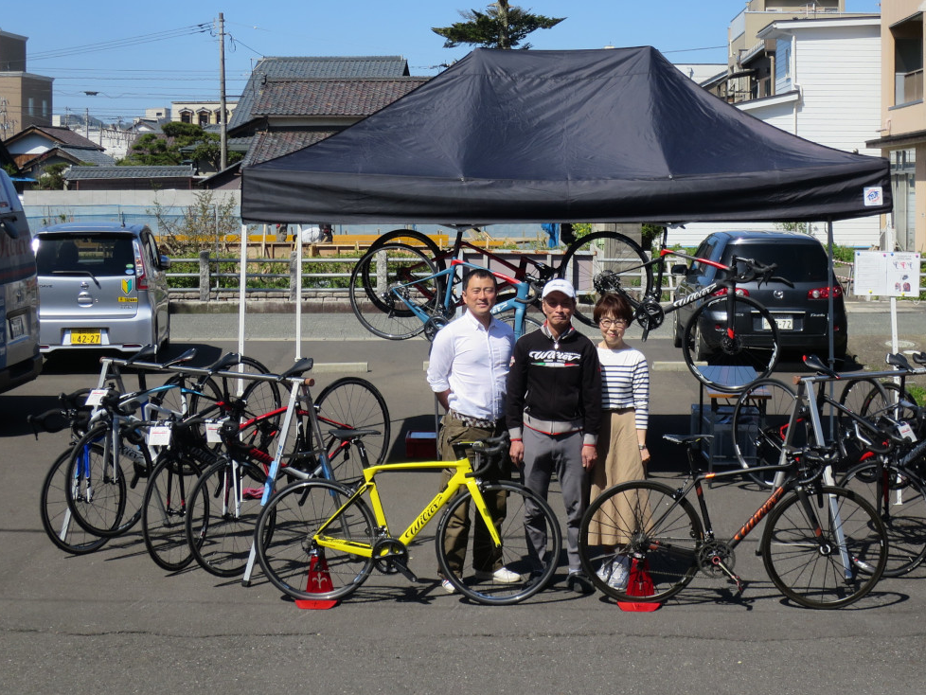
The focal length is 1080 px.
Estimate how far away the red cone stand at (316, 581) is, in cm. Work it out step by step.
Endpoints: (312, 553), (312, 609)
Physical span: about 30.5 cm
Span in pixels = 609 - 553 = 56 px
Depth = focal length * physical span / span in pixels = 1080 * 30.5 / 56 = 588.2 cm
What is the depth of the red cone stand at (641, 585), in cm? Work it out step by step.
Endpoints: (639, 558), (639, 612)
Physical span: about 29.3 cm
Span in pixels = 612 - 558 = 54 px
Depth = focal length * physical span / span in pixels = 1080 * 29.3 / 54 = 586.0 cm
